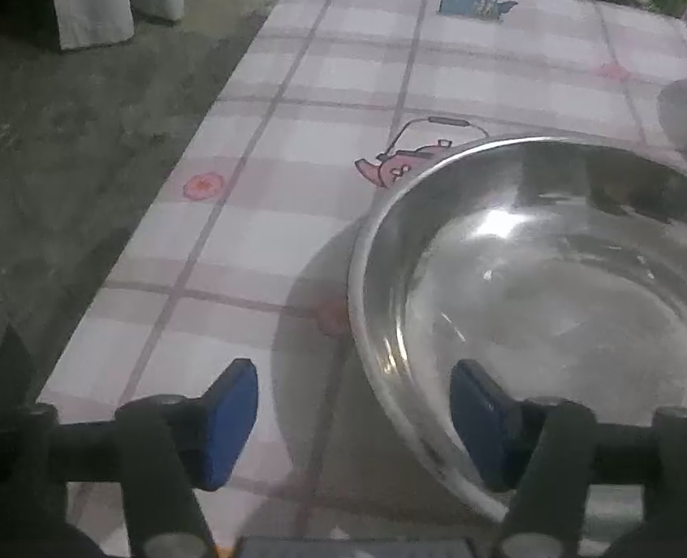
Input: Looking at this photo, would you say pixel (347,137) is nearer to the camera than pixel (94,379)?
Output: no
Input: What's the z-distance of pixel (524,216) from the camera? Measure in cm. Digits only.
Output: 24.8
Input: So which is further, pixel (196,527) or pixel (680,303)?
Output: pixel (680,303)
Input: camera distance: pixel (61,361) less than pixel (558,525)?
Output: no
